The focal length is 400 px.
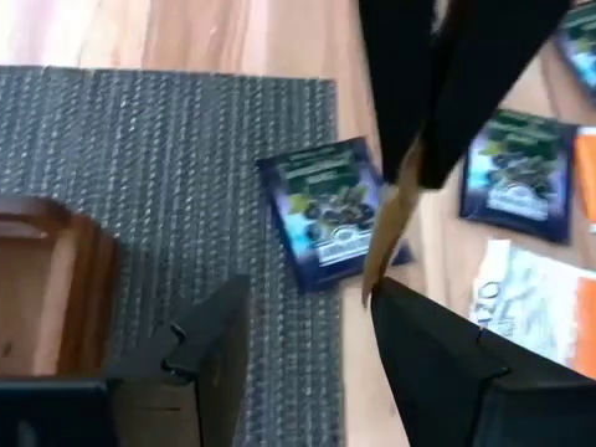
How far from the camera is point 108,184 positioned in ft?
0.70

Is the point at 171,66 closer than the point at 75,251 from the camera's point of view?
No

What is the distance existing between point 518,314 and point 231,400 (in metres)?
0.18

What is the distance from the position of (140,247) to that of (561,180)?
23.8cm

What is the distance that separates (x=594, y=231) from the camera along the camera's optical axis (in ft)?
0.76

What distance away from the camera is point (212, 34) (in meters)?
0.25

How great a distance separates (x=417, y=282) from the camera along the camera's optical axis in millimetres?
214

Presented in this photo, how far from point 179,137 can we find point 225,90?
0.04m

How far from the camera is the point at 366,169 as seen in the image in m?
0.23

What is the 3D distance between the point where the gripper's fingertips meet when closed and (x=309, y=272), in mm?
95

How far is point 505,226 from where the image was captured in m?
0.23

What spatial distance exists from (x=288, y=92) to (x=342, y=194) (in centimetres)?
7.2

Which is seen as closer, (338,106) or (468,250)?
(468,250)

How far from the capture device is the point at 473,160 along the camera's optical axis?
9.22 inches

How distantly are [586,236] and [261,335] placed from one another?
18.9 cm

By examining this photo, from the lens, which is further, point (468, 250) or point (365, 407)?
point (468, 250)

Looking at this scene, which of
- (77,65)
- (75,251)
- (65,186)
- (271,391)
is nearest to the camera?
(75,251)

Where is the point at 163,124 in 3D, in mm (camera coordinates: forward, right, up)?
(228, -77, 57)

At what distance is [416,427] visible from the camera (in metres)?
0.08

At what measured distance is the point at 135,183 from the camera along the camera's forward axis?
0.22 meters

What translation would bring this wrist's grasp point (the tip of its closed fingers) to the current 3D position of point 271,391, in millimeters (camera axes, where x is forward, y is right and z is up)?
(82, -19, -61)

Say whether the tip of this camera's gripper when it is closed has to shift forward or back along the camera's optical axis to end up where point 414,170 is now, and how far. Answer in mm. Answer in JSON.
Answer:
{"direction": "back", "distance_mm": 37}

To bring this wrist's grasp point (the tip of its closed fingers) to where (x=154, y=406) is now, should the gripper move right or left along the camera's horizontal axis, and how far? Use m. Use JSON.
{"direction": "left", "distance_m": 0.021}

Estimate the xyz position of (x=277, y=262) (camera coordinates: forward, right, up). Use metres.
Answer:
(0.210, -0.011, -0.020)

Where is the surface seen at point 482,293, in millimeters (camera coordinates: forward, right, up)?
(211, 95, -36)

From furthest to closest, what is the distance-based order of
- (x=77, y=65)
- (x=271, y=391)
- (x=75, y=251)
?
(x=77, y=65), (x=271, y=391), (x=75, y=251)
